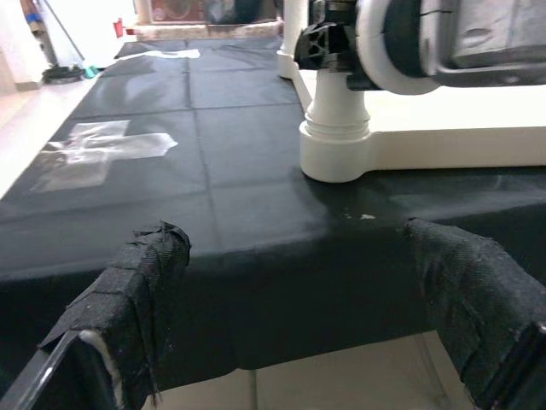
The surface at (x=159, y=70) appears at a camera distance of 571 millimetres.
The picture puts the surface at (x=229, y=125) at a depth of 368 millimetres.
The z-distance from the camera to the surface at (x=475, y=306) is 71 millimetres.
